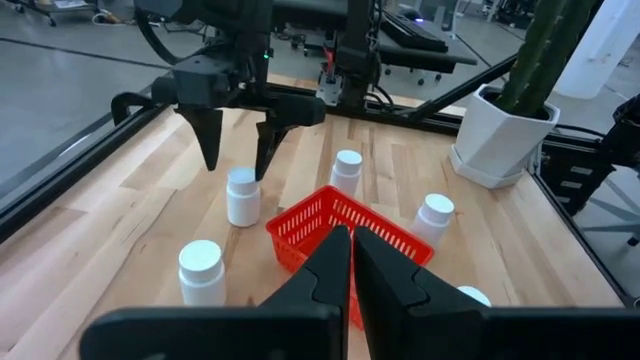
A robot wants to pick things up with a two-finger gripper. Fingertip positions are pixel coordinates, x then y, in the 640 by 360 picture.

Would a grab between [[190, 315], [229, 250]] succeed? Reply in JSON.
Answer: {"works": true}

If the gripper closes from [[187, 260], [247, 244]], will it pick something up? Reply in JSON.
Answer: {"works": false, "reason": "slips"}

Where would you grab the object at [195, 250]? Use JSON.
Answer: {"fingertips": [[168, 285], [235, 270]]}

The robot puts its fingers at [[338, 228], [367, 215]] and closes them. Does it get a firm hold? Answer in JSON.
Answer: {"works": true}

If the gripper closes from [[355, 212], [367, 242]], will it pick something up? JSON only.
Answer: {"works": false, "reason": "off_balance"}

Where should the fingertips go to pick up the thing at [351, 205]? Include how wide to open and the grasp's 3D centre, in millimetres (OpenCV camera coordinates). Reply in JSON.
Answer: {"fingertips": [[249, 255], [300, 247]], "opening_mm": 57, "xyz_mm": [-51, 75, 354]}

